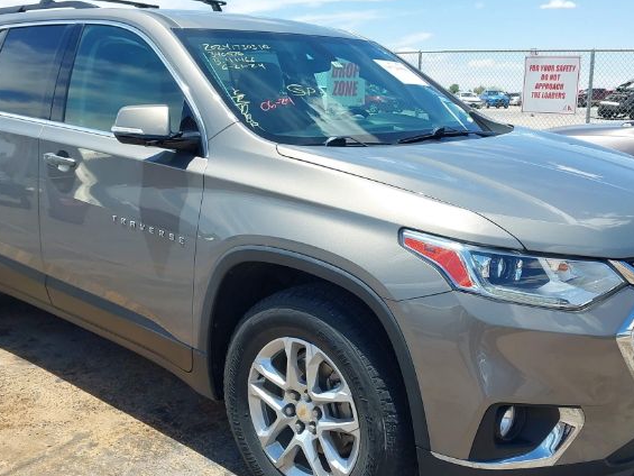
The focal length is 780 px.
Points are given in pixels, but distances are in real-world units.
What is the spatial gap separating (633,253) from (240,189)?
1353mm

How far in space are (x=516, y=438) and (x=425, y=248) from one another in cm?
63

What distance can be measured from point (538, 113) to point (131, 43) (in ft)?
30.4

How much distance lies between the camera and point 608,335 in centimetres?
224

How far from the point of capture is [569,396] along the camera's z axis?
2.27m

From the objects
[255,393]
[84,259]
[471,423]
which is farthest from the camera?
[84,259]

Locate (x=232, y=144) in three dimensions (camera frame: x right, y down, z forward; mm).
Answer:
(-318, -355, 2956)

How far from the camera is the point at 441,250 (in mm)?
2321

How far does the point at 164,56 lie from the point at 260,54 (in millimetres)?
426

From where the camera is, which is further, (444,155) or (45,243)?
(45,243)

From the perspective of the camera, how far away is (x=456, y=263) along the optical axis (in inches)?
90.2

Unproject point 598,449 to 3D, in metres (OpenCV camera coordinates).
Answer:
(0.84, 0.63, 2.34)

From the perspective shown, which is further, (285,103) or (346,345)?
(285,103)

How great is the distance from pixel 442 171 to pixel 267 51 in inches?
47.9

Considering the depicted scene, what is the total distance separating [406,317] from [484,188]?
0.52m

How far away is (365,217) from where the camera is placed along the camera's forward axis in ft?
8.14

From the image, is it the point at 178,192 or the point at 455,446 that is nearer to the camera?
the point at 455,446

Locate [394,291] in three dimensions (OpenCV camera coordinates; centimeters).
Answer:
(23, 16, 236)

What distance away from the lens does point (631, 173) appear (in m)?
3.03

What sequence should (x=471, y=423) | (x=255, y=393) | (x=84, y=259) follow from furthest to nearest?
(x=84, y=259)
(x=255, y=393)
(x=471, y=423)

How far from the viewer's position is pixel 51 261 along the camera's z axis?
3.75 metres

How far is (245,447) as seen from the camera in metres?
2.97

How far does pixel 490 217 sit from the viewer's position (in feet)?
7.71
